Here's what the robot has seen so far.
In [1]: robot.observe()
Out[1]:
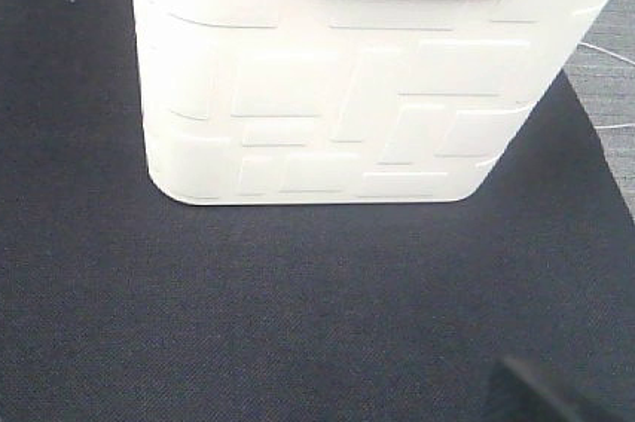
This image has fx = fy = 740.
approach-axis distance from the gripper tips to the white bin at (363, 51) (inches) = 9.7
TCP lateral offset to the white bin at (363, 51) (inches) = right: 2.4
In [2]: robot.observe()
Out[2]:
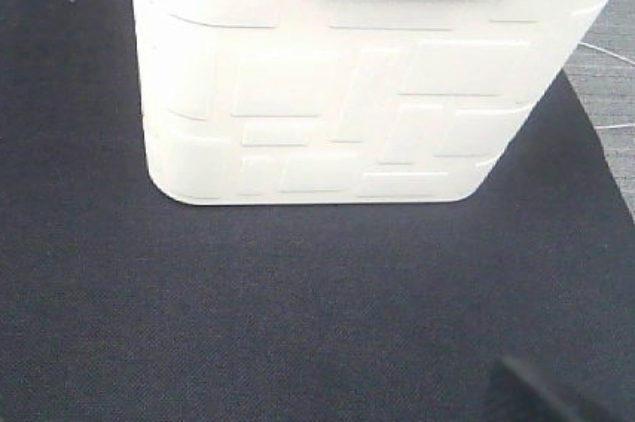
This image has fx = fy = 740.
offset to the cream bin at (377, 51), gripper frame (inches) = right: 2.7, then up: 0.8, then forward: 9.8
